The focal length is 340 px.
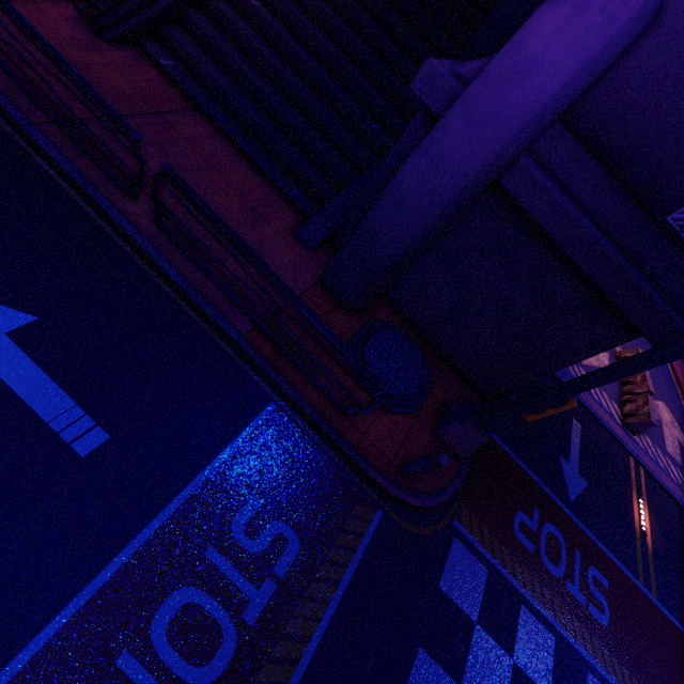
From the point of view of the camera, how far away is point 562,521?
810 centimetres

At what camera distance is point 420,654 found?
16.8 ft

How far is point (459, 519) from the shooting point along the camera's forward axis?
21.7 ft

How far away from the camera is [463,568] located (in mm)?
6164

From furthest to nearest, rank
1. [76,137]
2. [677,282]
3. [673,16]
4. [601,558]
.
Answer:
[601,558] > [76,137] > [677,282] > [673,16]

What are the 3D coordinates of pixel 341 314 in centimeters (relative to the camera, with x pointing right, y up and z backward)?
(-1, 58, -732)

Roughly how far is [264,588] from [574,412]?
10.5 metres

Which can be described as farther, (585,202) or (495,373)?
(495,373)

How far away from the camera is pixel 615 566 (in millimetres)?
8289

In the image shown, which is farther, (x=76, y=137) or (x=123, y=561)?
(x=76, y=137)

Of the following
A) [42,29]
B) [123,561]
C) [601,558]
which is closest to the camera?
[123,561]

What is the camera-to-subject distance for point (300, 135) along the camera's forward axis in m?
8.42

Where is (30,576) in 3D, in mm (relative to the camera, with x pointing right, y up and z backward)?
(-3227, -2430, -3543)

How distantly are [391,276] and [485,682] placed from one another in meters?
6.88

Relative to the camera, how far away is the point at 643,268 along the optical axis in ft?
17.9

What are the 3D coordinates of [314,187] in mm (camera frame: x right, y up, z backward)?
(-662, 3754, -8312)

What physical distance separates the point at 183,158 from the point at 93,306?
3882 millimetres

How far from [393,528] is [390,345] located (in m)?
3.51

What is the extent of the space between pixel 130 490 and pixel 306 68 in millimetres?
9975

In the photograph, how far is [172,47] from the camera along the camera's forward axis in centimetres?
828

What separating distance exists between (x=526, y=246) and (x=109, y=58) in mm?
9518

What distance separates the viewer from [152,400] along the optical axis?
489 cm

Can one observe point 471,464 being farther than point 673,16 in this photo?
Yes
